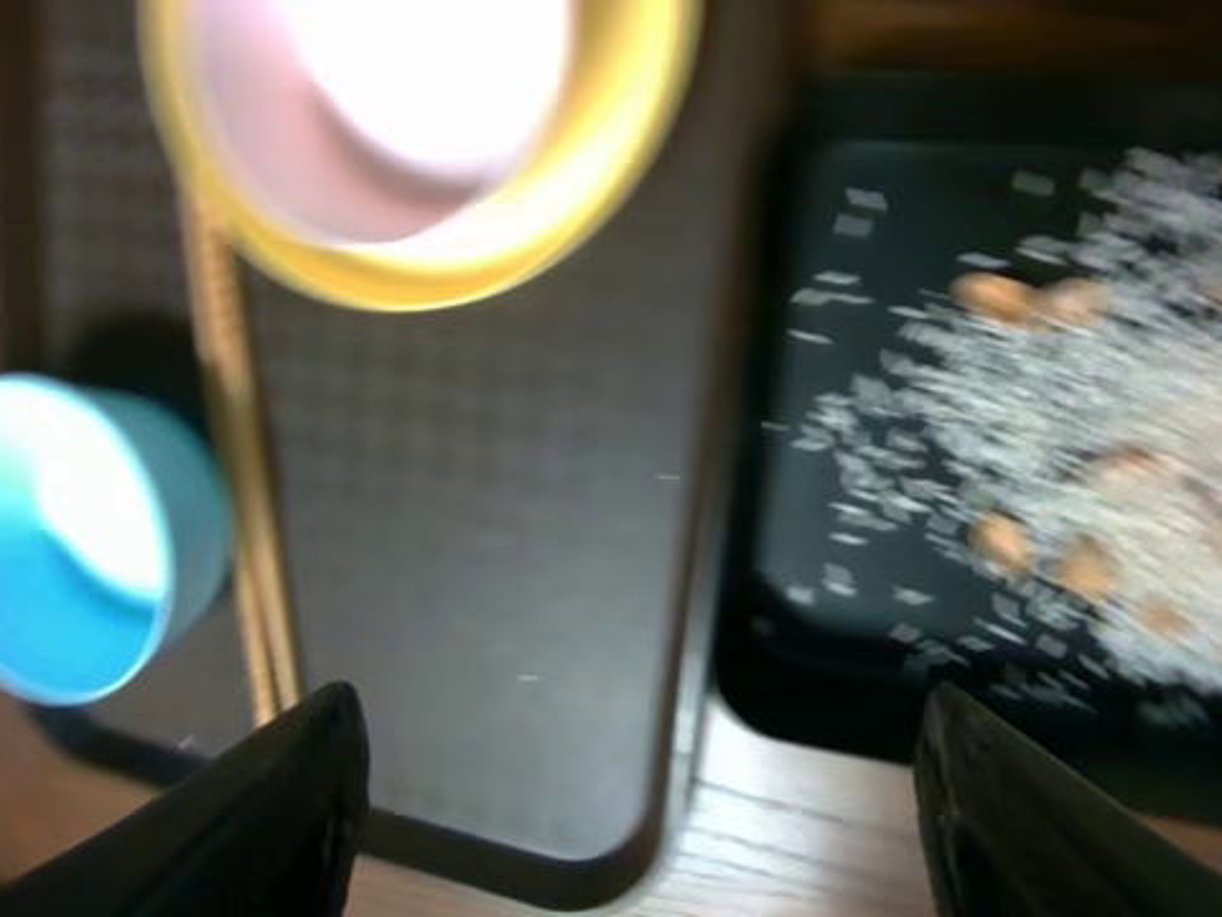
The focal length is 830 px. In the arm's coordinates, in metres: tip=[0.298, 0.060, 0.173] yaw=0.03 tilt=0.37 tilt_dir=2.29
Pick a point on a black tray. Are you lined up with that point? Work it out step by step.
Black tray: pixel (925, 138)
Spot straight below the gripper: (768, 484)
Gap right in the picture ≈ 0.043 m
Gap up in the picture ≈ 0.106 m
Picture right, in the arm's axes = (cos(yaw), sin(yaw)) = (cos(0.03), sin(0.03)) = (1.000, 0.030)
Picture up, in the arm's axes = (-sin(yaw), cos(yaw)) = (-0.030, 1.000)
Move = gap right * picture right + gap up * picture up = 0.043 * (1.000, 0.030) + 0.106 * (-0.030, 1.000) = (0.040, 0.107) m
Goal = tip + move = (0.298, 0.060) + (0.040, 0.107) = (0.338, 0.167) m
Length of the move = sqrt(0.040^2 + 0.107^2) = 0.114 m
Lined up (within 0.02 m)? 0.114 >= 0.02, so no
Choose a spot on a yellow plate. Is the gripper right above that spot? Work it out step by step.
Yellow plate: pixel (411, 276)
Spot straight below the gripper: (768, 484)
Gap right in the picture ≈ -0.118 m
Gap up in the picture ≈ 0.067 m
Picture right, in the arm's axes = (cos(yaw), sin(yaw)) = (cos(0.03), sin(0.03)) = (1.000, 0.030)
Picture up, in the arm's axes = (-sin(yaw), cos(yaw)) = (-0.030, 1.000)
Move = gap right * picture right + gap up * picture up = -0.118 * (1.000, 0.030) + 0.067 * (-0.030, 1.000) = (-0.120, 0.063) m
Goal = tip + move = (0.298, 0.060) + (-0.120, 0.063) = (0.178, 0.123) m
Length of the move = sqrt((-0.120)^2 + 0.063^2) = 0.136 m
Lined up (within 0.02 m)? 0.136 >= 0.02, so no
